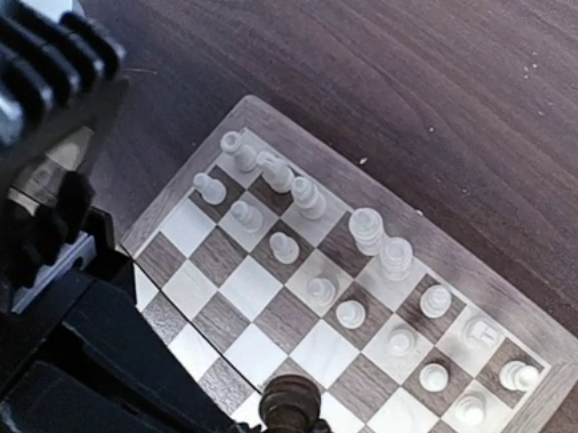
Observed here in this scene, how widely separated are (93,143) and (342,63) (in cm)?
28.8

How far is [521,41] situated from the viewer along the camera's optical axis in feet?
0.988

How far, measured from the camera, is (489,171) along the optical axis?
0.284 metres

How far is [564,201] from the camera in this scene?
265 millimetres

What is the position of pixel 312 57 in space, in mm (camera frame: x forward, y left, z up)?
(340, -19, 124)

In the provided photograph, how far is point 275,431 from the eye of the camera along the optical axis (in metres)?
0.092

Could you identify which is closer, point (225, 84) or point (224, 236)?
point (224, 236)

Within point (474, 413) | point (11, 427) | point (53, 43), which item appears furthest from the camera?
point (474, 413)

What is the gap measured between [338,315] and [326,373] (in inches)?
1.40

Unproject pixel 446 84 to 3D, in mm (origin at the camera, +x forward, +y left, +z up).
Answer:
(307, -116, 95)

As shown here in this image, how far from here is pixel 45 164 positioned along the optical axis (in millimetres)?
63

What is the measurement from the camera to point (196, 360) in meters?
0.272

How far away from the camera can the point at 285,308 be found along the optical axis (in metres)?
0.268

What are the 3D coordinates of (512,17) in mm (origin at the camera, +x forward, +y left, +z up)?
(309, -180, 157)

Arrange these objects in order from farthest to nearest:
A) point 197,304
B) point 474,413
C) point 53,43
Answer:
point 197,304 > point 474,413 > point 53,43

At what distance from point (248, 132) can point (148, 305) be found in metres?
0.136

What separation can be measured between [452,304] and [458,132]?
122 millimetres

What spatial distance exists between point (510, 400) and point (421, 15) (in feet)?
0.938

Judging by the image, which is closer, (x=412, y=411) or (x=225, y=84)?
(x=412, y=411)

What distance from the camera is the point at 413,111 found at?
308 mm

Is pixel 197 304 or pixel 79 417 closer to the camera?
pixel 79 417

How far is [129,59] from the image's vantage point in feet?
1.281

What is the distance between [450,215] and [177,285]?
18.4 cm
